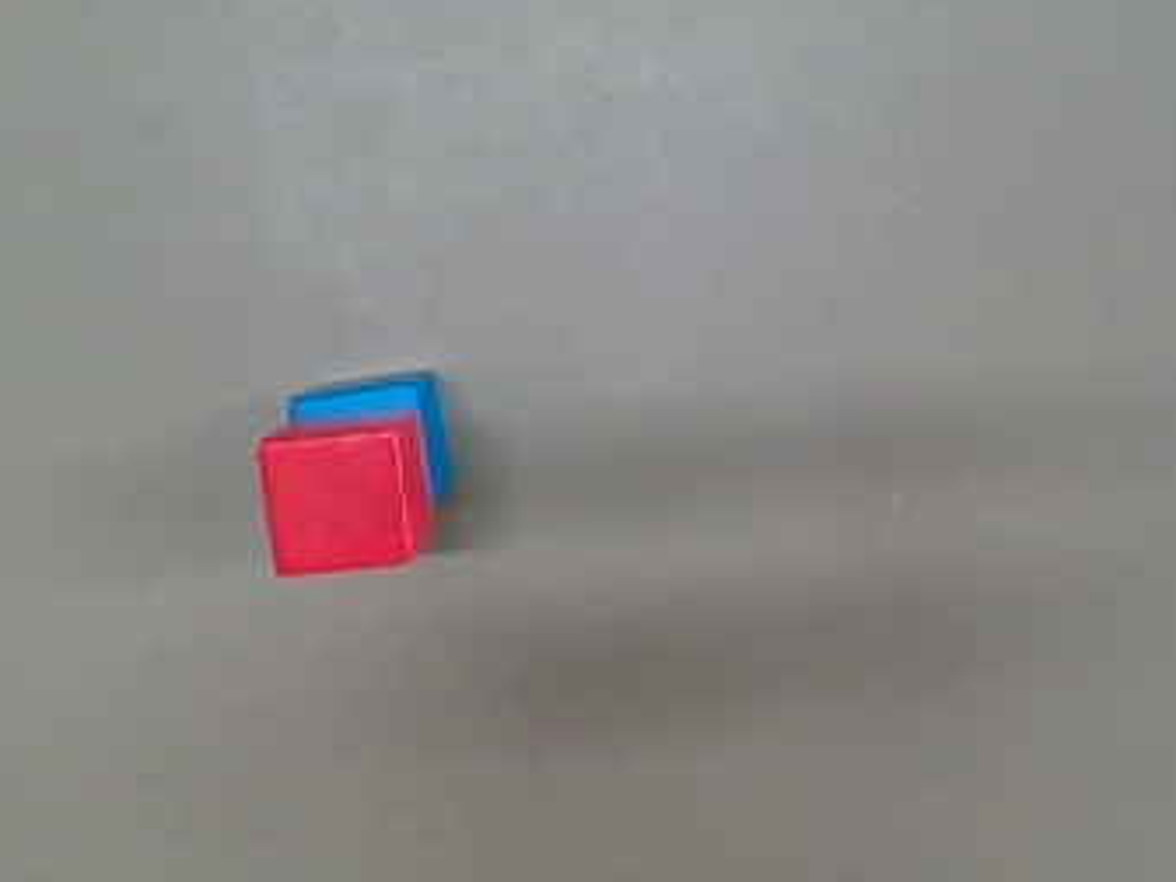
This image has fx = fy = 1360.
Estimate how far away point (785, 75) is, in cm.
53.2
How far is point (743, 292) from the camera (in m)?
0.546
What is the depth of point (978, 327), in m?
0.546
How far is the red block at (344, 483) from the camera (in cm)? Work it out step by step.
Actual size ≈ 5.1 cm
Edge pixels: (337, 422), (355, 568)
Size in pixels = √((355 − 337)² + (568 − 422)²) = 147 px
Depth = focal length × actual size ÷ size in pixels = 1360 × 5.1 ÷ 147 = 47.2 cm
